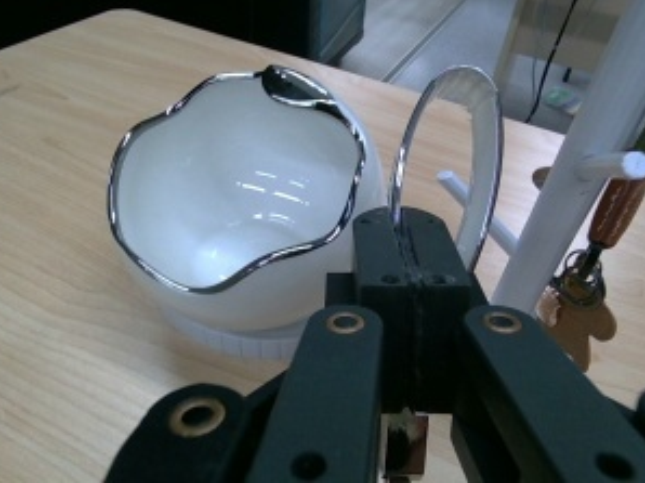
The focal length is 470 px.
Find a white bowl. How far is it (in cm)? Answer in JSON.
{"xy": [232, 191], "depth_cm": 27.6}
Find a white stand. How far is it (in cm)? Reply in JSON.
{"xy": [613, 135], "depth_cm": 15.5}
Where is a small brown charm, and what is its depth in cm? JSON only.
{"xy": [576, 325], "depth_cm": 21.6}
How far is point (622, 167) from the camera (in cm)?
11.8
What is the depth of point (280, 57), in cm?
51.4
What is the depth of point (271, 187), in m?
0.274
